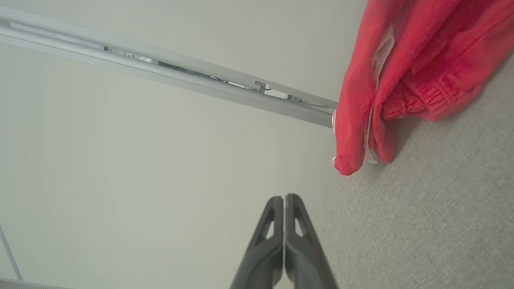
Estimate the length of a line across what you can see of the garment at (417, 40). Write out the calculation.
Real span ≈ 9.3 cm
Endpoints: (366, 5), (483, 86)
Apparent span = √((483 - 366)² + (86 - 5)²) = 142 px
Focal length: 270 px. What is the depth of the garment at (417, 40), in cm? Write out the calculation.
Depth = focal length · real span / apparent span = 270 · 9.3 / 142 = 17.7 cm
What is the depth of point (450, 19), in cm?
16.5
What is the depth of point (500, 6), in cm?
14.7
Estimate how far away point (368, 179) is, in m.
0.285
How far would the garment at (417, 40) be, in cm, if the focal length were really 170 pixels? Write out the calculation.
Depth = focal length · real span / apparent span = 170 · 9.3 / 142 = 11.1 cm
